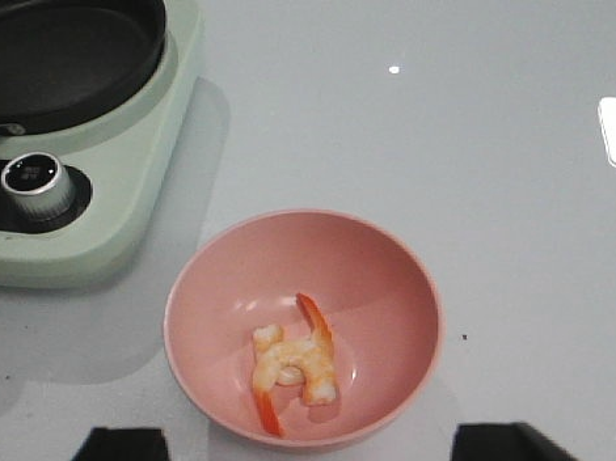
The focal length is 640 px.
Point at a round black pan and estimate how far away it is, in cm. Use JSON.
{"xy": [45, 66], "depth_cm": 42.5}
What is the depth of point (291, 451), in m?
0.288
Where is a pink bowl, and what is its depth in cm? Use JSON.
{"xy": [237, 287], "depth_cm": 35.6}
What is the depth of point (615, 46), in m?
0.519
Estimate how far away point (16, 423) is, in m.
0.348
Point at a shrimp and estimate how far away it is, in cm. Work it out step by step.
Pixel: (309, 354)
Opposite edges: (254, 367), (334, 360)
Apparent span = √((334 − 254)² + (367 − 360)²) = 80 px
True span ≈ 4.3 cm
Depth = focal length × true span ÷ apparent span = 640 × 4.3 ÷ 80 = 34.4 cm
